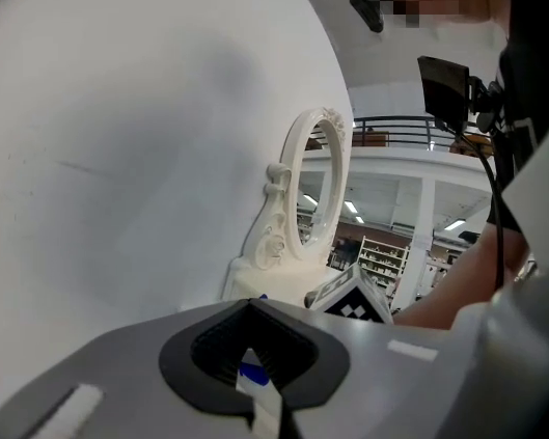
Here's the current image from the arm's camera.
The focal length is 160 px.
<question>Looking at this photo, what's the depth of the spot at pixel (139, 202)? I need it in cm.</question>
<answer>21.0 cm</answer>
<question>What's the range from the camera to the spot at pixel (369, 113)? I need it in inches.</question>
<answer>162.5 in</answer>
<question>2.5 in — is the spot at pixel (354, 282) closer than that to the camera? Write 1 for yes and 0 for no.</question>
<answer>0</answer>
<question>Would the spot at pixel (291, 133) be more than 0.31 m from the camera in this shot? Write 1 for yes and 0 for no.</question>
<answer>1</answer>
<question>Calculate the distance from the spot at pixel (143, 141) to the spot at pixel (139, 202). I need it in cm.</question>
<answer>10.9 cm</answer>
